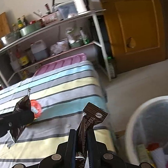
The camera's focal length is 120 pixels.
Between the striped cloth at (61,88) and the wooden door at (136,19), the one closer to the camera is the striped cloth.
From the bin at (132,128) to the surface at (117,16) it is 1.150 m.
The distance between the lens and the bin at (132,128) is 0.234 m.
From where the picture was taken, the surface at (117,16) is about 1.051 m away.
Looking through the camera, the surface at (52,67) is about 1.160 m away.
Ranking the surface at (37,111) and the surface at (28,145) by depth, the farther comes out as the surface at (37,111).
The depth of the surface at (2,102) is 0.430 m.
